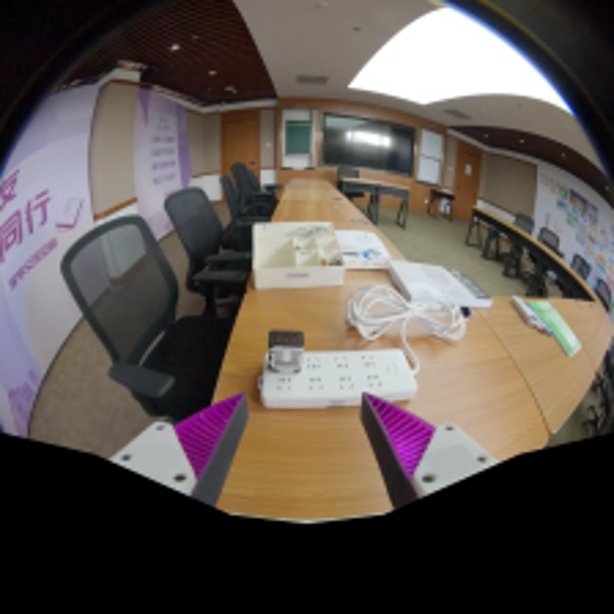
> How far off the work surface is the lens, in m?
0.289 meters
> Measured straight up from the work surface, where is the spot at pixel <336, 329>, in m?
0.000 meters
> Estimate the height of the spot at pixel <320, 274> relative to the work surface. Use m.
0.032 meters
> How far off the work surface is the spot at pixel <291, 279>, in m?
0.021 meters
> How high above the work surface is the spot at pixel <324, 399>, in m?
0.022 meters
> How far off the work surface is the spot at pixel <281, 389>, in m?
0.029 meters
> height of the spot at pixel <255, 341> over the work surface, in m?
0.000 meters
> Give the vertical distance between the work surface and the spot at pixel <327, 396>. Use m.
0.026 meters
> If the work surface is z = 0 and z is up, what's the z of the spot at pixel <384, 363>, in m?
0.027 meters
